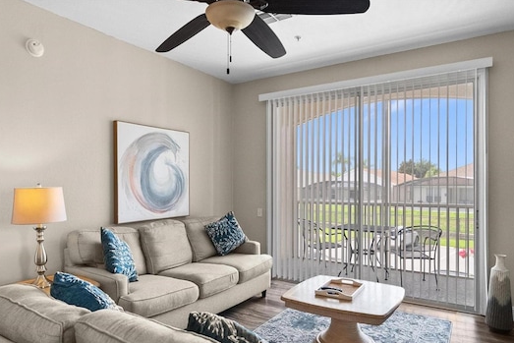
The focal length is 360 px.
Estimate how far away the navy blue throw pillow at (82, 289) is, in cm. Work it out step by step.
Endpoints: (50, 285), (123, 309)
Real span ≈ 34.5 cm
Apparent span = √((123 - 50)² + (309 - 285)²) = 77 px
Distance from the camera = focal length · real span / apparent span = 360 · 34.5 / 77 = 161.3 cm
